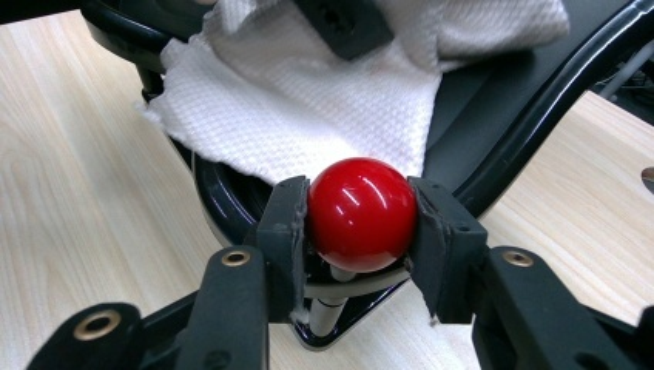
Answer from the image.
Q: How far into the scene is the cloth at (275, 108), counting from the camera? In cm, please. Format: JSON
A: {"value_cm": 15.9}
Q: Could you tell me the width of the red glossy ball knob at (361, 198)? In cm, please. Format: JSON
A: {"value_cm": 2.6}
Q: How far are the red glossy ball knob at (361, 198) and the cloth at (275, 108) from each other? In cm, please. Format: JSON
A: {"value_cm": 9.6}
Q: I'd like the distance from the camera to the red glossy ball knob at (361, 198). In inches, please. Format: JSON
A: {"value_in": 3.1}
